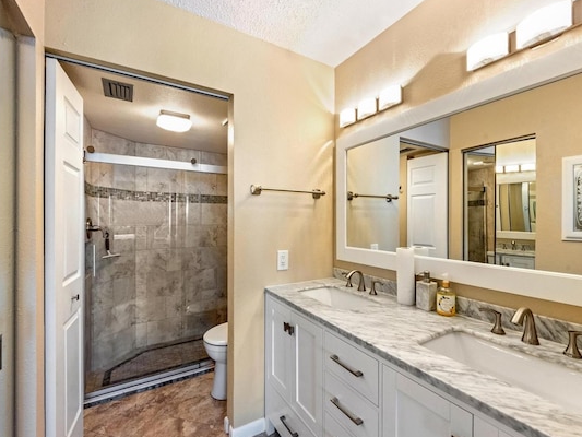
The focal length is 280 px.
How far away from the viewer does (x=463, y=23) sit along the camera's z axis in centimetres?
125

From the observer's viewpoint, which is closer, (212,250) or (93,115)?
(93,115)

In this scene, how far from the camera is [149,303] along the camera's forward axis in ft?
9.79

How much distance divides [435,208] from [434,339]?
669 millimetres

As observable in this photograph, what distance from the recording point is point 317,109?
2.01 meters

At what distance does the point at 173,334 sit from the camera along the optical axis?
307cm

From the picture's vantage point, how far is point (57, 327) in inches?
52.1

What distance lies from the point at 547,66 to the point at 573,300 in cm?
84

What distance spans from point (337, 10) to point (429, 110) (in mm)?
759

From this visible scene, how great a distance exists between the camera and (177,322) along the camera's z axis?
310cm

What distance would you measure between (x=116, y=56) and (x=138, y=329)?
8.32ft

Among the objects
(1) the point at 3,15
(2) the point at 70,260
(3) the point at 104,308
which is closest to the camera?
(1) the point at 3,15

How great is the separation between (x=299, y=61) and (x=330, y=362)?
1.87m

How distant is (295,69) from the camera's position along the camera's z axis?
1.92m

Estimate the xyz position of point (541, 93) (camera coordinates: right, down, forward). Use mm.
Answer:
(946, -472, 1007)

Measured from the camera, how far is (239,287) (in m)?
1.71

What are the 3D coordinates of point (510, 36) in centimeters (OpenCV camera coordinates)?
(89, -74, 109)

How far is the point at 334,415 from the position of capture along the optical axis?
45.6 inches

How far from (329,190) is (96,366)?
250 centimetres

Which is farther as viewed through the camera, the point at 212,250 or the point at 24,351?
the point at 212,250

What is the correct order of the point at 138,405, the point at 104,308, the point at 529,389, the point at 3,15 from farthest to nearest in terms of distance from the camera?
the point at 104,308 > the point at 138,405 > the point at 3,15 > the point at 529,389

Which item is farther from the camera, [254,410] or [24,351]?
[254,410]

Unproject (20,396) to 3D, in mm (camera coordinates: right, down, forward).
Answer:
(-1108, 730, 1187)
